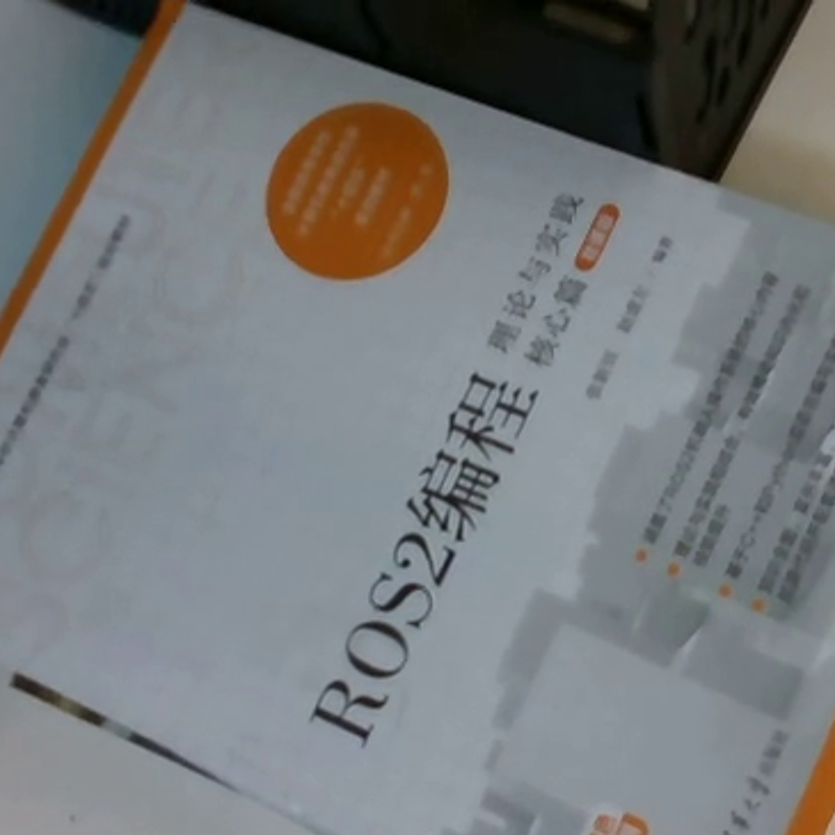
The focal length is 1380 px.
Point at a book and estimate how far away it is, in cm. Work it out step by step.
Location: (479, 481)
Endpoints: (295, 817), (589, 146)
Size in pixels = √((589 - 295)² + (817 - 146)²) = 733 px
Actual size ≈ 19.6 cm
Distance from the camera = focal length · actual size / size in pixels = 1380 · 19.6 / 733 = 36.9 cm
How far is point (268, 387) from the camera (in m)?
0.38
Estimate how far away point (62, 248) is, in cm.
41.0
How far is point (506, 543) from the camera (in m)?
0.36
